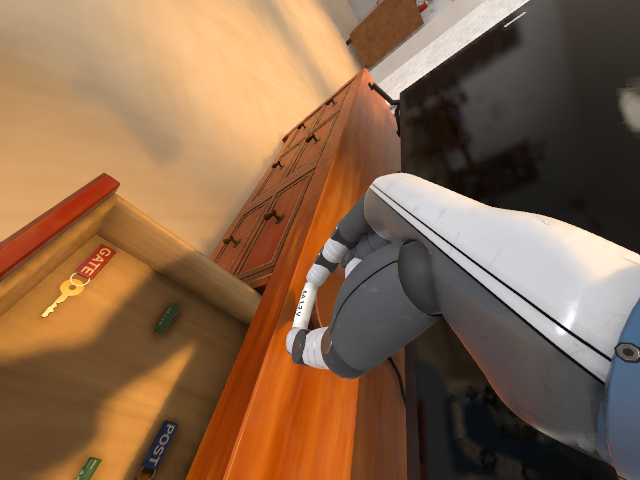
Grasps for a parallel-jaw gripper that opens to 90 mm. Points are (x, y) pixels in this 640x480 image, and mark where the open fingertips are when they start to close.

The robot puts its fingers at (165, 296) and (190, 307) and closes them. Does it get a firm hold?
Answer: No

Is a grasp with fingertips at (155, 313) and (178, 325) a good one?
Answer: Yes

